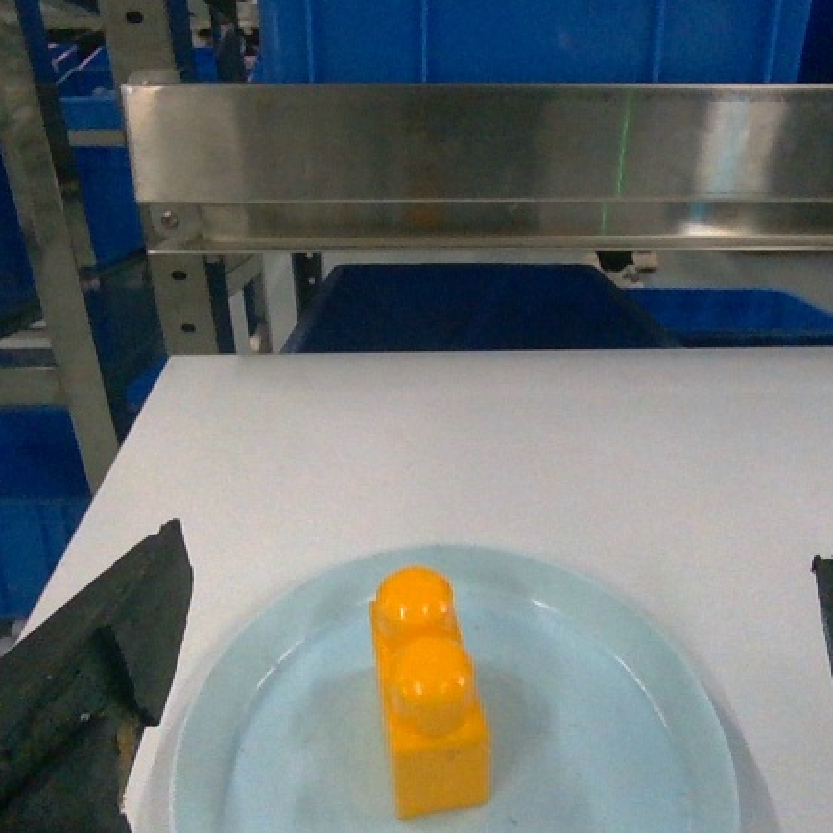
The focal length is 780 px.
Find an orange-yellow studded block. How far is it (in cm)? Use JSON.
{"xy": [438, 737], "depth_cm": 23.4}
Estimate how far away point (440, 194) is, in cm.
47.4
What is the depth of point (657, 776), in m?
0.260
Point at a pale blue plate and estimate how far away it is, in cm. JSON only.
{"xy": [607, 741], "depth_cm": 27.3}
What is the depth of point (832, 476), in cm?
42.1
